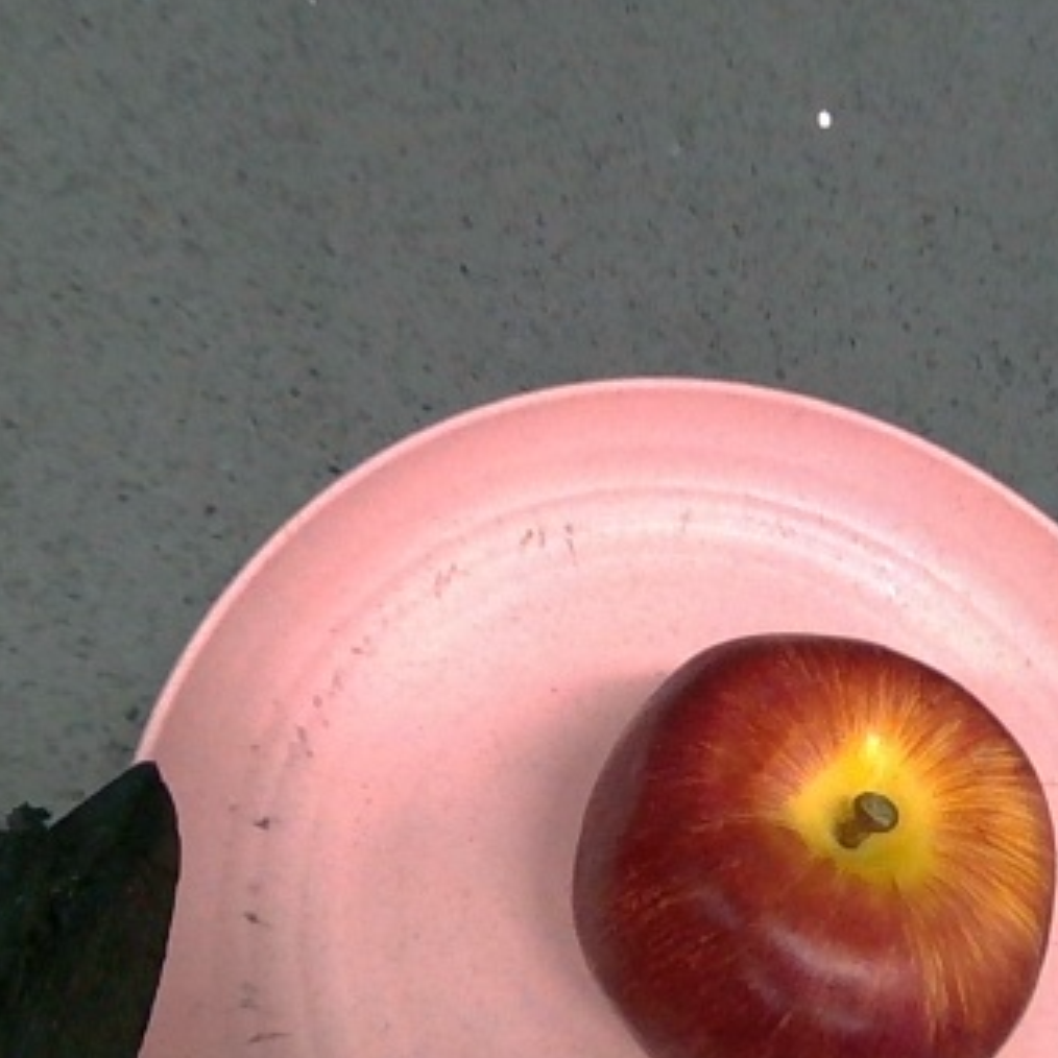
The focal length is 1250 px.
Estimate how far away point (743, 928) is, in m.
0.18
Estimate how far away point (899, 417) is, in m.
0.33
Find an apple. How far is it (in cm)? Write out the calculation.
Pixel: (812, 868)
Edge pixels: (584, 829), (1045, 932)
Size in pixels = sqrt((1045 - 584)^2 + (932 - 829)^2) = 472 px
Real size: about 7.1 cm
Depth = focal length * real size / size in pixels = 1250 * 7.1 / 472 = 18.8 cm
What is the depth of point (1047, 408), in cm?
33.7
